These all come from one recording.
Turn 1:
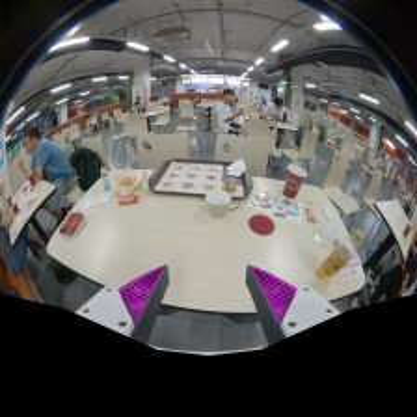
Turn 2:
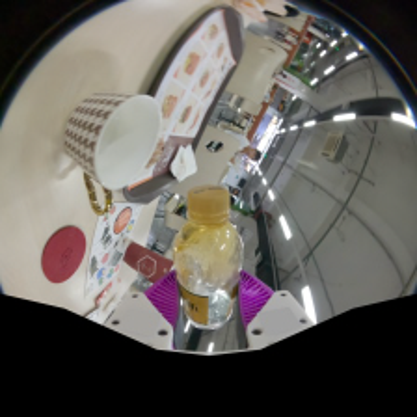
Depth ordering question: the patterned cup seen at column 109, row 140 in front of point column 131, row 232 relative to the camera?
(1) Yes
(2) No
1
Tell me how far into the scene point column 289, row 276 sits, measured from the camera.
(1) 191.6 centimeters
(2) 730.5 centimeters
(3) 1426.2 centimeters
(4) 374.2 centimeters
4
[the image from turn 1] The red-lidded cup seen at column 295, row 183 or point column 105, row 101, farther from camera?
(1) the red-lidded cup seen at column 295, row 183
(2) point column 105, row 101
2
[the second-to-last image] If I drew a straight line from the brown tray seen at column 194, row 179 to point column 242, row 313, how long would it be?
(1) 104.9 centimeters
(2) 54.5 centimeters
2
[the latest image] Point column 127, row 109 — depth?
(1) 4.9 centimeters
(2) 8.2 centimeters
2
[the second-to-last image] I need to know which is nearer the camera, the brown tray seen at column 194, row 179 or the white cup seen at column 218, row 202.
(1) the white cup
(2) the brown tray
1
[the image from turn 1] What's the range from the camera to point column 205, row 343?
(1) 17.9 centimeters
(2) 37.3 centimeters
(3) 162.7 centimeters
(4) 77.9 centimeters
4
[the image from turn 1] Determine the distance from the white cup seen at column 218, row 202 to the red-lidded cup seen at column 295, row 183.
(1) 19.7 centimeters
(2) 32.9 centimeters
2
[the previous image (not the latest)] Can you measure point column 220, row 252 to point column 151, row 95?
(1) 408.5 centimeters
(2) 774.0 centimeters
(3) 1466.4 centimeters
2
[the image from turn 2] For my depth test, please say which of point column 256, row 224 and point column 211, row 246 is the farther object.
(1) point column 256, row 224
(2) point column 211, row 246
1
